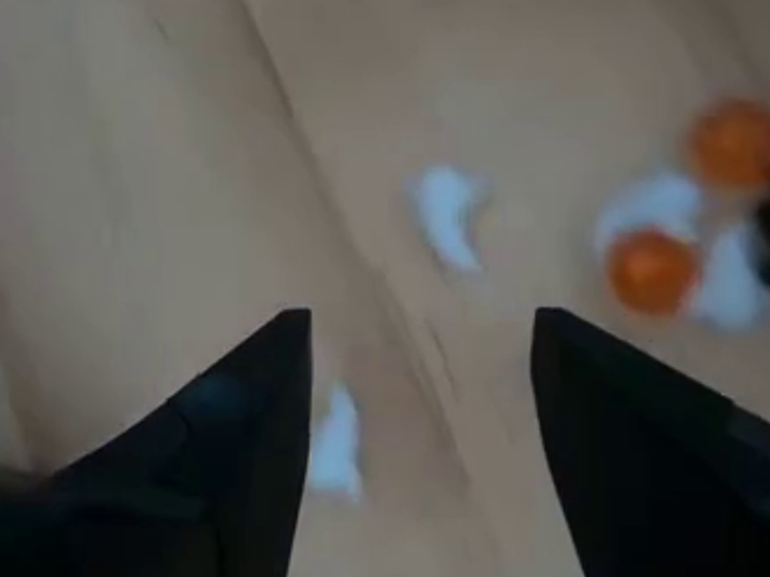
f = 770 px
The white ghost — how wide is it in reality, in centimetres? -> The white ghost: about 1.8 centimetres.
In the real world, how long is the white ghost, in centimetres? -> It comes to about 3.0 centimetres.
